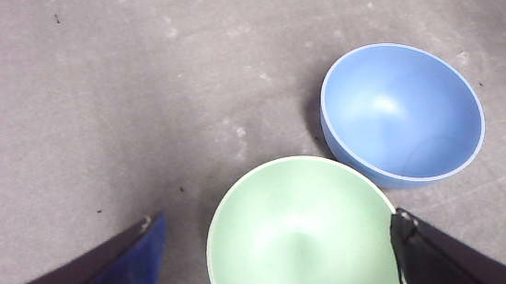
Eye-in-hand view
Input: How far away is the green bowl at (302, 265) from the hand's fingertips? Round it.
Output: 24 centimetres
Input: Work out how far left or right the blue bowl at (404, 120) is from the claw. Round it.
Output: Right by 13 centimetres
Input: What advance is still needed to bring the fingertips level with the blue bowl at (404, 120)? Round it.
Output: 31 centimetres
